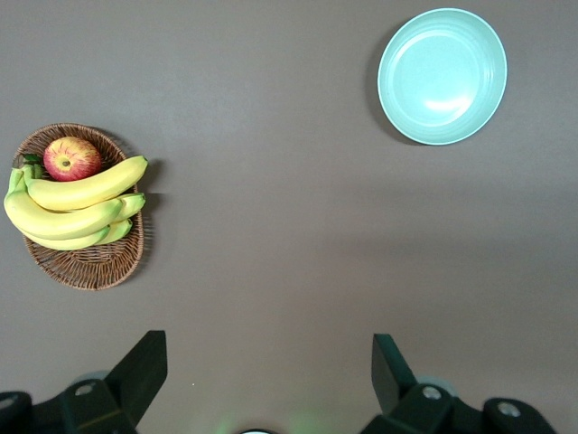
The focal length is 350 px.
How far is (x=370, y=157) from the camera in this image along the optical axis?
58.2 centimetres

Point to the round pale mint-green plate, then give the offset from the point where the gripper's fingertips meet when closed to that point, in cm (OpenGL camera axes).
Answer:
(442, 76), offset (25.0, 29.1, -38.7)

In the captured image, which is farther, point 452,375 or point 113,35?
point 452,375

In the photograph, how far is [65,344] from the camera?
659mm

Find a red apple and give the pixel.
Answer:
(72, 159)

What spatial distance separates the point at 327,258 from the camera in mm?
620

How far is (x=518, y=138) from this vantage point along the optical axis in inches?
22.66

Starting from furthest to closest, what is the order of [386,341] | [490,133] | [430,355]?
[430,355]
[490,133]
[386,341]

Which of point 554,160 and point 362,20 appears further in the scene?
point 554,160

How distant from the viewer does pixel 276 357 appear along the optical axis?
2.177ft

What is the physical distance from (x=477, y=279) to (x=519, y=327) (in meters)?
0.131

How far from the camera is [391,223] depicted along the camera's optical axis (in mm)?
606

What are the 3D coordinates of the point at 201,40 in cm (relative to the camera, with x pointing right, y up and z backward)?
(-14.1, 28.2, -54.4)

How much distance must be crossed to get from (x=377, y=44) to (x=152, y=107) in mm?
372

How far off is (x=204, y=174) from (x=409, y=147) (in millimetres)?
345

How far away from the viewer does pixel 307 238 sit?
0.612 meters

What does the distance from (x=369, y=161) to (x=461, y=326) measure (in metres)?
0.355

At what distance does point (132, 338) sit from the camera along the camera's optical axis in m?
0.656

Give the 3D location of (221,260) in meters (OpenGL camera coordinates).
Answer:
(-0.124, -0.071, -0.622)
